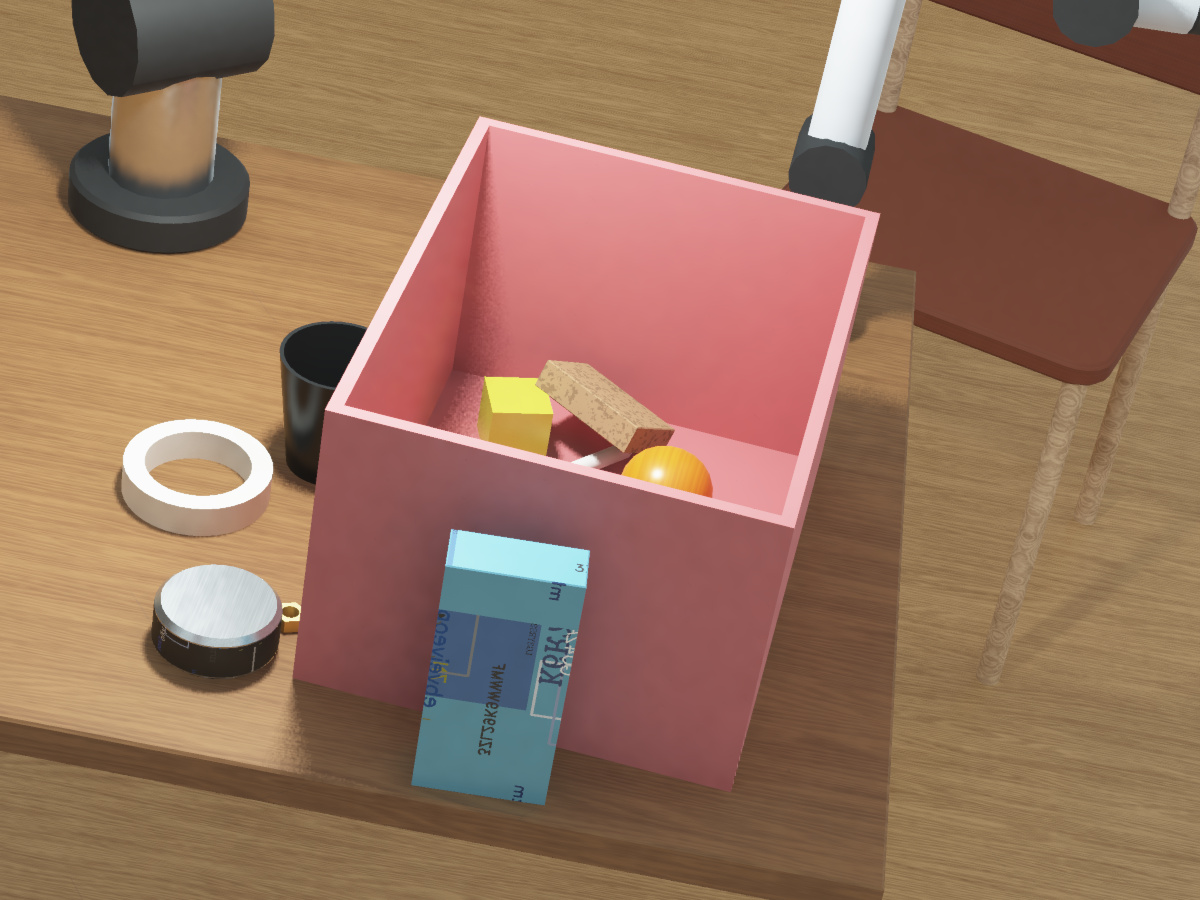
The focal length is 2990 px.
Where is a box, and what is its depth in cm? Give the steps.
Location: (500, 666)
Opposite edges: (431, 657), (568, 678)
Size in pixels = √((568 - 431)² + (678 - 657)²) = 139 px
True size ≈ 8.6 cm
Depth = focal length · true size / size in pixels = 2990 · 8.6 / 139 = 185.0 cm
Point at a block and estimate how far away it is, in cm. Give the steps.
Location: (515, 414)
Opposite edges: (480, 407), (552, 418)
Size in pixels = √((552 - 480)² + (418 - 407)²) = 73 px
True size ≈ 5.4 cm
Depth = focal length · true size / size in pixels = 2990 · 5.4 / 73 = 221.2 cm
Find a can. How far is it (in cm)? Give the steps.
Location: (216, 621)
Opposite edges: (152, 622), (281, 622)
Size in pixels = 281 - 152 = 129 px
True size ≈ 8.4 cm
Depth = focal length · true size / size in pixels = 2990 · 8.4 / 129 = 194.7 cm
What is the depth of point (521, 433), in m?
2.20
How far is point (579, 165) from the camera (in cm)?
217.6
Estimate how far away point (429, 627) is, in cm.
193.6
